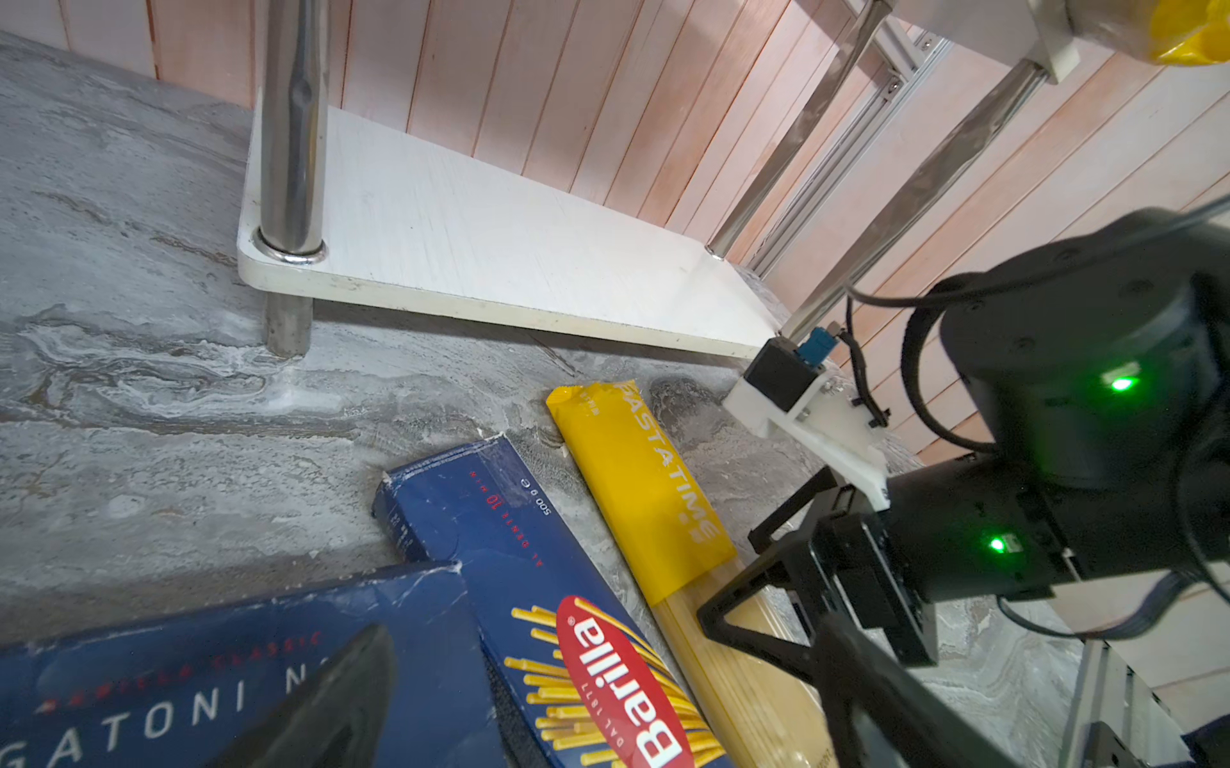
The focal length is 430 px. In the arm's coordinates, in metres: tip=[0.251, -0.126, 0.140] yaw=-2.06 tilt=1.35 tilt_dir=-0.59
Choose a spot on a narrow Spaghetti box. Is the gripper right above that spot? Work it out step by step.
Narrow Spaghetti box: at (463, 505)
Spot straight below the gripper: (506, 729)
Error right in the image ≈ -0.027 m
Error up in the image ≈ 0.085 m
Image right, in the arm's axes = (cos(yaw), sin(yaw)) = (cos(-2.06), sin(-2.06)) = (-0.470, -0.883)
Image up, in the arm's axes = (-sin(yaw), cos(yaw)) = (0.883, -0.470)
Move = error right * image right + error up * image up = -0.027 * (-0.470, -0.883) + 0.085 * (0.883, -0.470) = (0.088, -0.016) m
New position = tip + move = (0.251, -0.126) + (0.088, -0.016) = (0.339, -0.142) m
Distance to move = sqrt(0.088^2 + (-0.016)^2) = 0.089 m
Lined up (within 0.02 m)? 0.089 >= 0.02, so no
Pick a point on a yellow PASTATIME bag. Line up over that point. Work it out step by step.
Yellow PASTATIME bag: at (672, 539)
Spot straight below the gripper: (506, 729)
Error right in the image ≈ 0.102 m
Error up in the image ≈ 0.111 m
Image right, in the arm's axes = (cos(yaw), sin(yaw)) = (cos(-2.06), sin(-2.06)) = (-0.470, -0.883)
Image up, in the arm's axes = (-sin(yaw), cos(yaw)) = (0.883, -0.470)
Move = error right * image right + error up * image up = 0.102 * (-0.470, -0.883) + 0.111 * (0.883, -0.470) = (0.050, -0.142) m
New position = tip + move = (0.251, -0.126) + (0.050, -0.142) = (0.301, -0.268) m
Distance to move = sqrt(0.050^2 + (-0.142)^2) = 0.151 m
Already lined up (within 0.02 m)? 0.151 >= 0.02, so no
